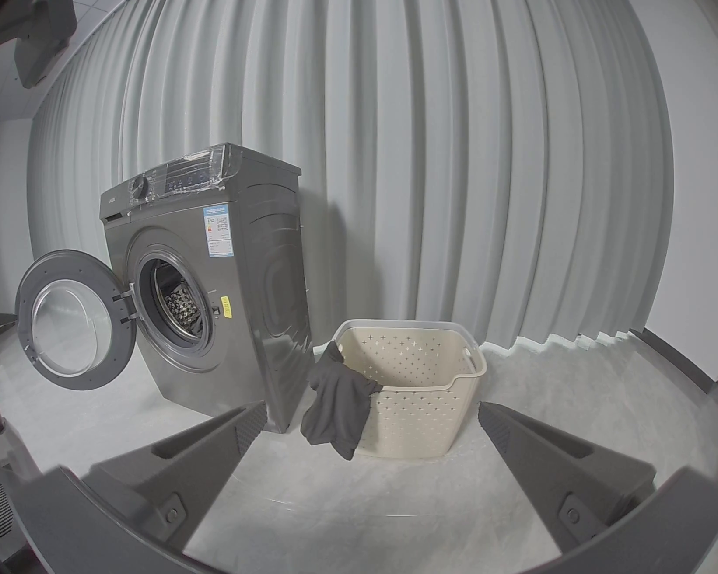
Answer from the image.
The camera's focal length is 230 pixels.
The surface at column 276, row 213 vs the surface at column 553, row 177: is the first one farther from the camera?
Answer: No
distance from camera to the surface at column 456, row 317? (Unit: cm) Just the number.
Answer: 106.1
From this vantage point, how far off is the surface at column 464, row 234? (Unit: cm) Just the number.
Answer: 94.5
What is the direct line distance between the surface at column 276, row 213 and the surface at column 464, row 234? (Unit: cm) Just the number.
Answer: 77.9
